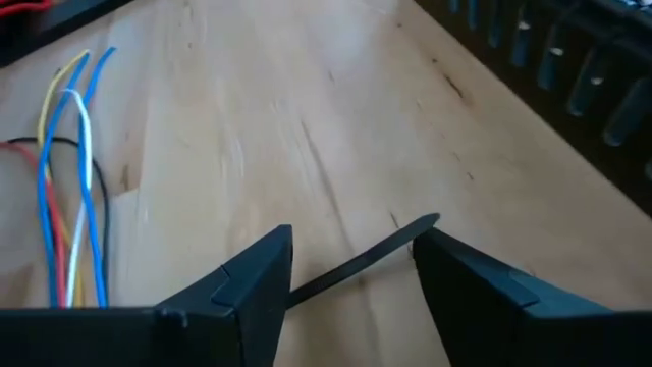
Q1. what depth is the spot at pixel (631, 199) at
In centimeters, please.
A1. 10

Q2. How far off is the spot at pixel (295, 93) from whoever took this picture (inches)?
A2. 6

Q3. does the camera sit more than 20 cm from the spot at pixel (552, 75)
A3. nope

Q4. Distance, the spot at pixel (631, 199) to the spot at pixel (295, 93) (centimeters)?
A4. 13

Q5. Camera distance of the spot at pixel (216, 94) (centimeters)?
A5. 18

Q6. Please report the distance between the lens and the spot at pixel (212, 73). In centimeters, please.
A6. 19

